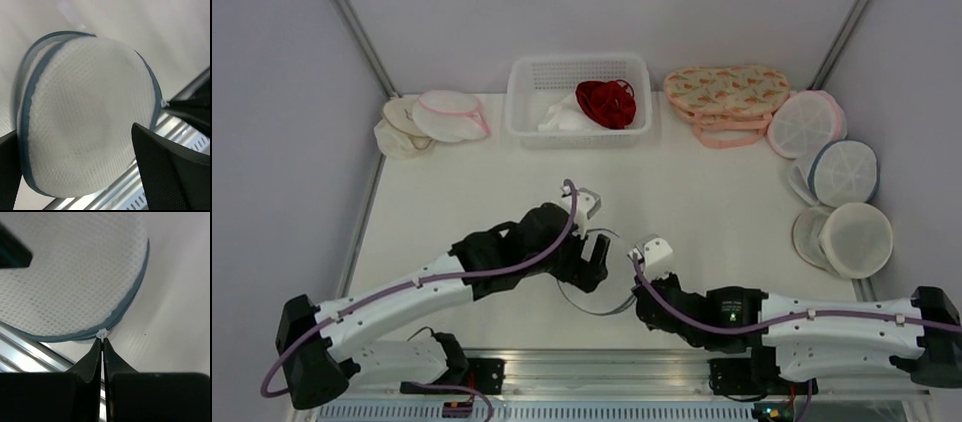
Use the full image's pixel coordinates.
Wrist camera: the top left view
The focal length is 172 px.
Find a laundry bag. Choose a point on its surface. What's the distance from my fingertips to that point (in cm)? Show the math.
Where the fingertips would meet: pixel (79, 127), depth ~ 14.9 cm
Laundry bag: pixel (88, 118), depth ~ 15.0 cm
Ahead = object depth - fingertip depth = 15.0 - 14.9 = 0.1 cm
Right of the fingertips ~ 0.7 cm
Down from the fingertips ~ -0.8 cm
Straight-line distance = sqrt(ahead**2 + right**2 + down**2) = sqrt(0.1**2 + 0.7**2 + (-0.8)**2) = 1.1 cm
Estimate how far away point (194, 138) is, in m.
0.37
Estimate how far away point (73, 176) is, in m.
0.15
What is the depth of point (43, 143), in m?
0.13
